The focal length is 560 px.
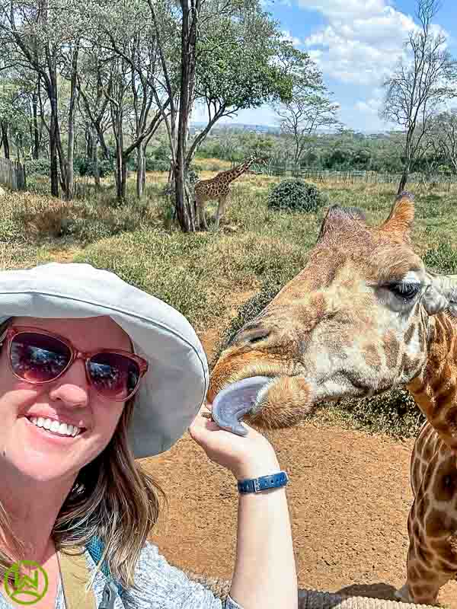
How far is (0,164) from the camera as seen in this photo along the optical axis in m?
24.3

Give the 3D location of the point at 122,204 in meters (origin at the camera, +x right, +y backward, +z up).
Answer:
(-3.32, -17.38, 3.13)

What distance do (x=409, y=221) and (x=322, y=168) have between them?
47.6m

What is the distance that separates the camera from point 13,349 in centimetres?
131

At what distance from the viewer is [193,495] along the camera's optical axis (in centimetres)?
450

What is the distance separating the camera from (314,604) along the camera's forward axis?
211 centimetres

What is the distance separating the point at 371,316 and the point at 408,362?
0.25m

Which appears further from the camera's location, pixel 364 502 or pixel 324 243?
pixel 364 502

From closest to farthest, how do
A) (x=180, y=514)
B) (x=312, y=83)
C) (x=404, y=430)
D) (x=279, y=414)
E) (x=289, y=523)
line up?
(x=289, y=523)
(x=279, y=414)
(x=180, y=514)
(x=404, y=430)
(x=312, y=83)

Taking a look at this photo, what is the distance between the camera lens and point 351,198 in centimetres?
2522

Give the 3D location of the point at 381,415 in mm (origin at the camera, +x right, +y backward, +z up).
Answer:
(1509, -5477, -1090)

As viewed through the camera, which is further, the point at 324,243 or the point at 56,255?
the point at 56,255

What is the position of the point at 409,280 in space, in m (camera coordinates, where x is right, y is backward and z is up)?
(0.66, -2.05, 0.09)

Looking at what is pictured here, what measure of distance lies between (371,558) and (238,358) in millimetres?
2738

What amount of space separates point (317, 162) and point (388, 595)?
171 ft

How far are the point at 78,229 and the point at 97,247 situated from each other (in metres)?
2.89

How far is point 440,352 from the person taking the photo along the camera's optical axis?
2273mm

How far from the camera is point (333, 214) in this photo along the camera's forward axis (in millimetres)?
2350

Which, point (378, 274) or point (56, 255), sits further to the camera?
point (56, 255)

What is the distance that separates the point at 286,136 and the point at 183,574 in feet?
223

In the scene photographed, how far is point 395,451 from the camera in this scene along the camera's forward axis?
5113 mm

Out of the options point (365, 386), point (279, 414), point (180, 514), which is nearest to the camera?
point (279, 414)

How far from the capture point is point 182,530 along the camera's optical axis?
4.12 meters
